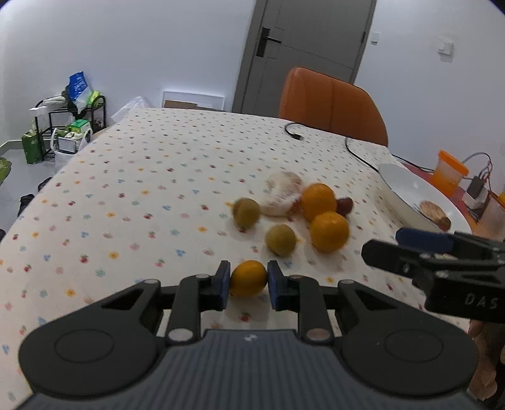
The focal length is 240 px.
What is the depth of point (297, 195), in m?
0.254
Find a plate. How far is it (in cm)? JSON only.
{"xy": [406, 190], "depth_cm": 37.7}
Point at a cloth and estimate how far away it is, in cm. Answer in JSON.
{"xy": [141, 205], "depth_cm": 21.3}
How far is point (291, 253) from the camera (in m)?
0.206
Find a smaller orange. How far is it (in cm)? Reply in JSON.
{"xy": [318, 200], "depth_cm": 23.1}
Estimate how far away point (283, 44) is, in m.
1.351
